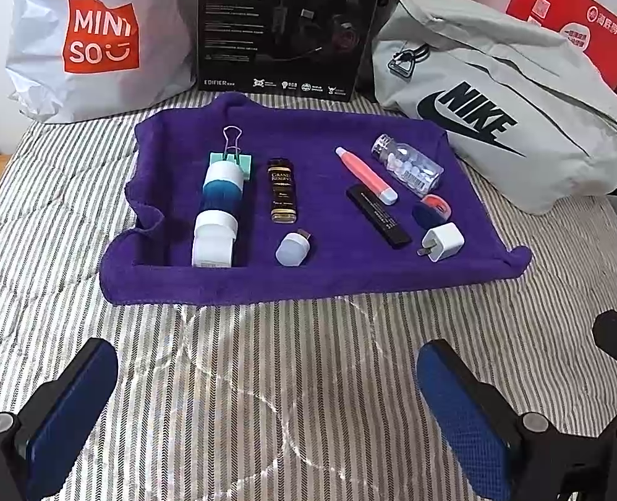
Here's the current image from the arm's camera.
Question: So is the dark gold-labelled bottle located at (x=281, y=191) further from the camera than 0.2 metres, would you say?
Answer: yes

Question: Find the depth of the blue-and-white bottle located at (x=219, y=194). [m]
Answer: approximately 0.308 metres

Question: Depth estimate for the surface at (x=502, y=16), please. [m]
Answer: approximately 0.337 metres

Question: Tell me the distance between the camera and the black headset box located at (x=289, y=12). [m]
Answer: approximately 0.372 metres

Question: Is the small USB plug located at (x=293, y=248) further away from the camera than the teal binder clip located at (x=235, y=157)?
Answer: no

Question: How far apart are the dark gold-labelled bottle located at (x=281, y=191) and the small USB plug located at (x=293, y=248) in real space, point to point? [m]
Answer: approximately 0.071 metres

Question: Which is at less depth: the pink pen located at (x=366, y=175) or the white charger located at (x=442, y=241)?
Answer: the white charger

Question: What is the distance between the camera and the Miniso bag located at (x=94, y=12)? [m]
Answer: approximately 0.269 metres

